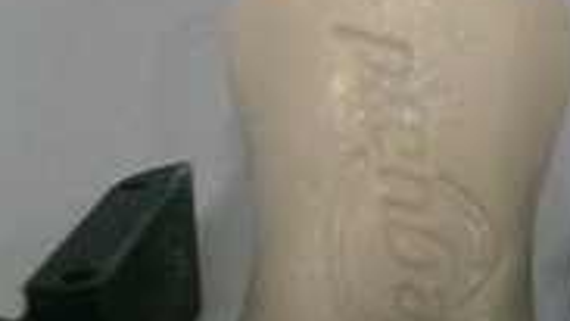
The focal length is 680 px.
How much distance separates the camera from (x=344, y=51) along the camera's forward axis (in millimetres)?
89

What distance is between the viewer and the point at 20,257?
0.387ft

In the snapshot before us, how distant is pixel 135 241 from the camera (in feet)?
0.263

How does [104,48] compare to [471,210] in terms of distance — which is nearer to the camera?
[471,210]

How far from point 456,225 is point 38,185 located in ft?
0.241

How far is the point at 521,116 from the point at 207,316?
6.0 centimetres

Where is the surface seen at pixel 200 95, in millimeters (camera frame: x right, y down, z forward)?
(-14, -11, 122)

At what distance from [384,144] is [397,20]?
0.016 metres

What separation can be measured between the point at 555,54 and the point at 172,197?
0.183 feet

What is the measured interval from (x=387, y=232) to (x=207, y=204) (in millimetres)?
44

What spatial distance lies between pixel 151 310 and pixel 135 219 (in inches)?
0.44

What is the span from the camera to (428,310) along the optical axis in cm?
8.1

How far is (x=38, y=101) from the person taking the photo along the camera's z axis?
0.405ft

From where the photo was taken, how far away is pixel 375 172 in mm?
85

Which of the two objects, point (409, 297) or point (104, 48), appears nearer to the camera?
point (409, 297)

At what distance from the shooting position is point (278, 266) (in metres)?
0.088

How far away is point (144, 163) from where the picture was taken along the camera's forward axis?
12.0cm

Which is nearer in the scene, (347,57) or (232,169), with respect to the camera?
(347,57)

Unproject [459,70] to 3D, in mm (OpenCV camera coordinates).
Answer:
(23, -12, 87)

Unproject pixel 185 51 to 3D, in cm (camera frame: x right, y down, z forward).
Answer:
(-1.7, -1.9, 12.4)

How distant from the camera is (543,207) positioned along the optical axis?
0.115 m
